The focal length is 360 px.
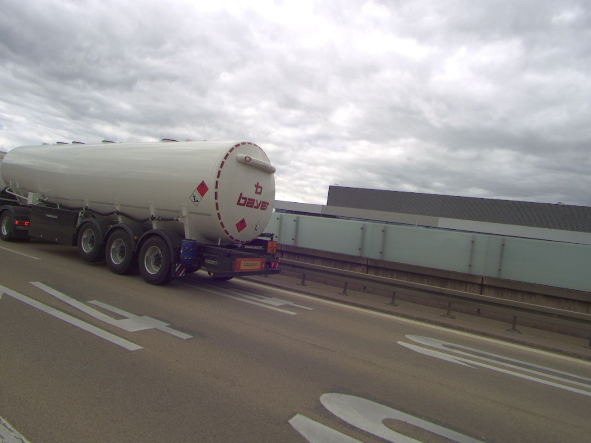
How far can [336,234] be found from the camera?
37.4ft

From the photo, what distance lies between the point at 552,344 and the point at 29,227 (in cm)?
1406

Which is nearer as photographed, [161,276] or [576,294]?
[161,276]

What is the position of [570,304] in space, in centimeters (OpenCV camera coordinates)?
(624, 181, 839)

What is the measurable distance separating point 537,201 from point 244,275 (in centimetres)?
6831

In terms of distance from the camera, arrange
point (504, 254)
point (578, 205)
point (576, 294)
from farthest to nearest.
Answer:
1. point (578, 205)
2. point (504, 254)
3. point (576, 294)

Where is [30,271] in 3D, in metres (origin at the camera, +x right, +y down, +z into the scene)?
(-5.63, 1.03, 7.58)

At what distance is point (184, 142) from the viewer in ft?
29.7

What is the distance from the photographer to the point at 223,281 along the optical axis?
32.5ft

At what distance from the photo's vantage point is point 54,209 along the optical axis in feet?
33.7

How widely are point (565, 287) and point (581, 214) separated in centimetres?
6417

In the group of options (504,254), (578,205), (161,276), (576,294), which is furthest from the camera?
(578,205)

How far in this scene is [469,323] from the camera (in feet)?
27.0

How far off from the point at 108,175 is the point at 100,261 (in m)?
2.10

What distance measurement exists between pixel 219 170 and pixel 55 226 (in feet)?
19.3

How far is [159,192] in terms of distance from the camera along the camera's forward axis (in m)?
8.19

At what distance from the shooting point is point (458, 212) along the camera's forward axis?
65956 mm

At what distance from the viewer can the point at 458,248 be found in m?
9.61

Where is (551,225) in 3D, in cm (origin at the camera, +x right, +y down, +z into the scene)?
(4165, 65, 6050)

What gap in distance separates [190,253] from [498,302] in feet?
21.8

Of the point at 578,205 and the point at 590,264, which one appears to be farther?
the point at 578,205

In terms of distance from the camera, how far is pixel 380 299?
9.98m

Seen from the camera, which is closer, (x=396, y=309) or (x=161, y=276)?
(x=161, y=276)
